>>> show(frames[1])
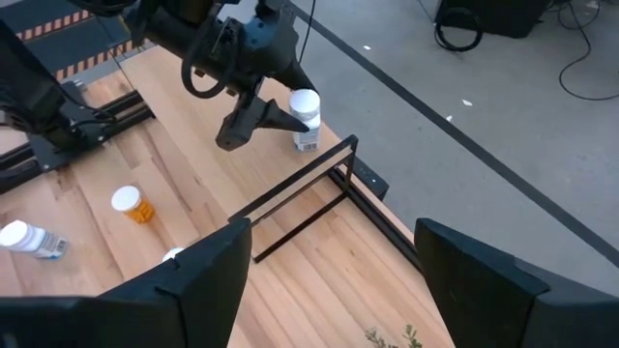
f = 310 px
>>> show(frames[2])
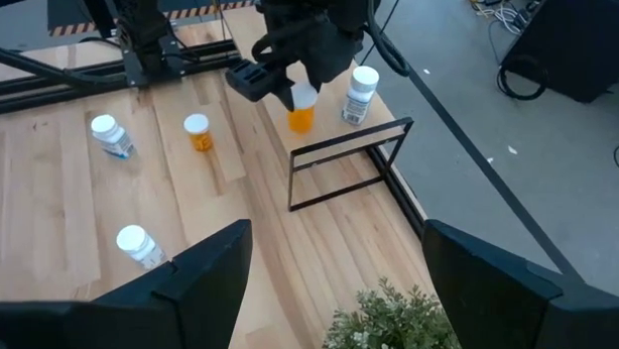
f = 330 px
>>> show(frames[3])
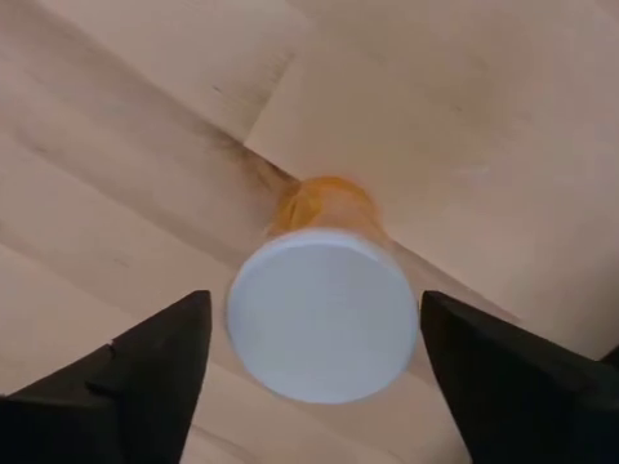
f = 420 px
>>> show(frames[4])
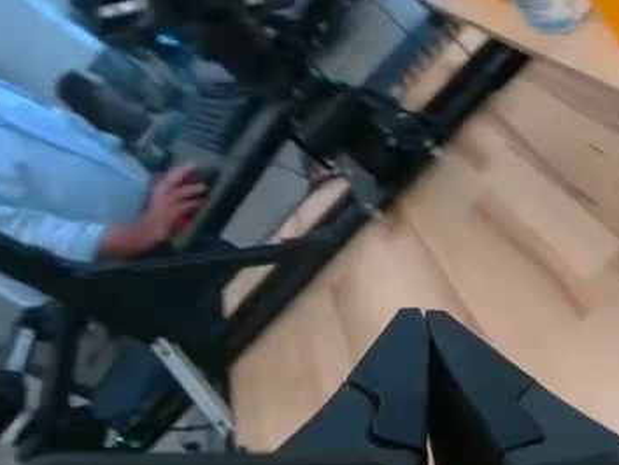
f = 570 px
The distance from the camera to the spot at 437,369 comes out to 0.08 meters.
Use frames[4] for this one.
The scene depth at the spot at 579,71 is 0.35 meters.
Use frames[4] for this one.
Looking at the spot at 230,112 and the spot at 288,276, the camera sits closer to the spot at 288,276.
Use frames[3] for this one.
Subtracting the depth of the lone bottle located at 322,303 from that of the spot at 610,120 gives 0.05 meters.
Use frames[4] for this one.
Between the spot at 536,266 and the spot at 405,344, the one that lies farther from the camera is the spot at 536,266.
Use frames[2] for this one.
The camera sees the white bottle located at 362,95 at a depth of 0.48 meters.
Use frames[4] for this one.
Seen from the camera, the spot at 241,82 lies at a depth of 0.60 meters.
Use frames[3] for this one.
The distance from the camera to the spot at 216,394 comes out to 0.19 meters.
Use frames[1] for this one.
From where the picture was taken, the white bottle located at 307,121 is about 0.41 meters away.
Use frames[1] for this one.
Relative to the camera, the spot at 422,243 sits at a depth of 0.10 meters.
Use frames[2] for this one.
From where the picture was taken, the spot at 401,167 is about 1.72 meters away.
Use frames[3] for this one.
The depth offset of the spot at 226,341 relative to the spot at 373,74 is 0.04 meters.
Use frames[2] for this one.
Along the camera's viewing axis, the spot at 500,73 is 2.11 meters out.
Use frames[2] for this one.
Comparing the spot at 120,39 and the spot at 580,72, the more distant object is the spot at 580,72.
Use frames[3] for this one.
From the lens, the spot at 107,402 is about 0.05 meters away.
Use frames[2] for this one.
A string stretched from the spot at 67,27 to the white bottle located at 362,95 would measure 2.39 meters.
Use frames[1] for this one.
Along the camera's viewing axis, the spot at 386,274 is 0.51 meters out.
